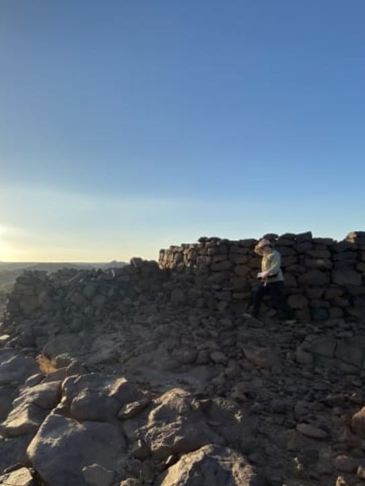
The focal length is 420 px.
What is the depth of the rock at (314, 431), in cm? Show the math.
Edges: (296, 426), (328, 436)
Real size ≈ 35.4 cm
Size in pixels = √((328 − 296)² + (436 − 426)²) = 34 px
Depth = focal length × real size ÷ size in pixels = 420 × 35.4 ÷ 34 = 437.3 cm
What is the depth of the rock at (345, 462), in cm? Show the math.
Edges: (333, 464), (358, 464)
Real size ≈ 23.5 cm
Size in pixels = 358 − 333 = 25 px
Depth = focal length × real size ÷ size in pixels = 420 × 23.5 ÷ 25 = 394.8 cm
